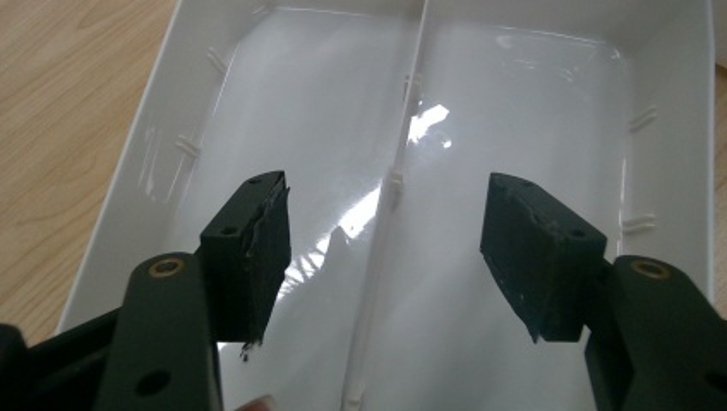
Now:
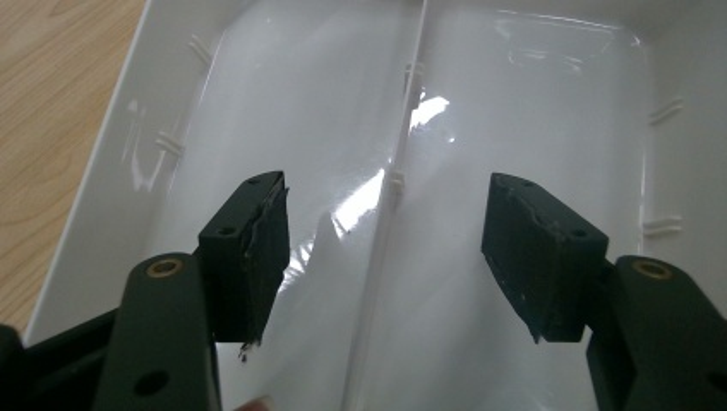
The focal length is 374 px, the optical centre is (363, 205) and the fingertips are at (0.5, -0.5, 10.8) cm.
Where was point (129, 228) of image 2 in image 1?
[150, 226]
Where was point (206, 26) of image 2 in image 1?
[222, 39]
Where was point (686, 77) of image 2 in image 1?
[660, 88]
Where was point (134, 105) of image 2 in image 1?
[157, 113]
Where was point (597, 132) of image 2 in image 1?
[582, 138]
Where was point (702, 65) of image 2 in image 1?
[673, 78]
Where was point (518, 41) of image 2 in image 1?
[511, 54]
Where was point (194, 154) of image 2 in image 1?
[209, 156]
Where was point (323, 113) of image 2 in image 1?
[328, 120]
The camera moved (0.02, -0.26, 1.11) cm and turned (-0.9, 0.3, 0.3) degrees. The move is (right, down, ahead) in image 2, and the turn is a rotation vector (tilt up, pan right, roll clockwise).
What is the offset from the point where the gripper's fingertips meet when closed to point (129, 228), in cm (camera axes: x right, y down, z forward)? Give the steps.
Same point in image 1: (150, 226)
Lens distortion: small
Without the rotation = (150, 226) rotated by (0.9, -0.3, -0.3) degrees = (148, 221)
Disparity in x = 148 − 129 = 19 px
Pixels from centre = 148 − 363 = -215 px
Depth = (focal length × move right − pixels from centre × move ahead) / disparity = (374 × 0.02 − (-215) × 1.11) / 19 = (7.48 − (-238.65)) / 19 = 246.13 / 19 = 13.0 cm
Right of the camera = (x − centre x) × depth / focal length = (129 − 363) × 13.0 / 374 = -8.1 cm
Down from the camera = (y − centre y) × depth / focal length = (228 − 205) × 13.0 / 374 = 0.8 cm
Offset = (right, down, depth) − fingertips = (-8.1, 0.8, 13.0) − (0.5, -0.5, 10.8) = (-8.6, 1.3, 2.2) cm
Would closing now pinch that exact spot? no
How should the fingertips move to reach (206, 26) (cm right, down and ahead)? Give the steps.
Same point in image 1: (222, 39)
Lens distortion: small
Without the rotation = (222, 39) rotated by (0.9, -0.3, -0.3) degrees = (218, 32)
Disparity in x = 218 − 206 = 12 px
Pixels from centre = 218 − 363 = -145 px
Depth = (focal length × move right − pixels from centre × move ahead) / disparity = (374 × 0.02 − (-145) × 1.11) / 12 = (7.48 − (-160.95)) / 12 = 168.43 / 12 = 14.0 cm
Right of the camera = (x − centre x) × depth / focal length = (206 − 363) × 14.0 / 374 = -5.9 cm
Down from the camera = (y − centre y) × depth / focal length = (26 − 205) × 14.0 / 374 = -6.7 cm
Offset = (right, down, depth) − fingertips = (-5.9, -6.7, 14.0) − (0.5, -0.5, 10.8) = (-6.4, -6.2, 3.2) cm
Would closing now pinch that exact spot? no
